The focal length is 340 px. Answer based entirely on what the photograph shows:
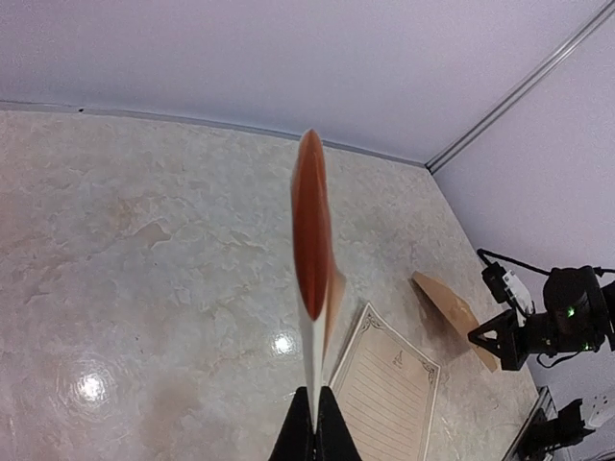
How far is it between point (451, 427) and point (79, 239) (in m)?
0.568

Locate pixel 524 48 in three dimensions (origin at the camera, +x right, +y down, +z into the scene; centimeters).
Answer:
(51.3, -43.5, 61.2)

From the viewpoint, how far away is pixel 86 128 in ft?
1.194

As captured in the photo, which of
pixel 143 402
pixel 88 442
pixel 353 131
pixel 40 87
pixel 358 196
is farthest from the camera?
pixel 353 131

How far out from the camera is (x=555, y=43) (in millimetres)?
617

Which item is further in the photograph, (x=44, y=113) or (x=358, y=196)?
(x=358, y=196)

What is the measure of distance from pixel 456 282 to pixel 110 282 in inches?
25.31

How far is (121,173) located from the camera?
366 millimetres

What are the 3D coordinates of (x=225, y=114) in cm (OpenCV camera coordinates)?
(-13.8, -19.4, 53.2)

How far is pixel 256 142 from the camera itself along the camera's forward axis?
542mm

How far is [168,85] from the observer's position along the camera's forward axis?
435mm

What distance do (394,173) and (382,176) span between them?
0.064m

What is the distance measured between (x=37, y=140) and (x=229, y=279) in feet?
0.981

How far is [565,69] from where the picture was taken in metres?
0.651

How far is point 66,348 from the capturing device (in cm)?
23.7

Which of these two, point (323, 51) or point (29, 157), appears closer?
point (29, 157)

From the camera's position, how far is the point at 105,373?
0.811 feet

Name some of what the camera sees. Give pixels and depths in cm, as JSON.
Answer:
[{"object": "envelope", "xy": [452, 309], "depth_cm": 55.7}]
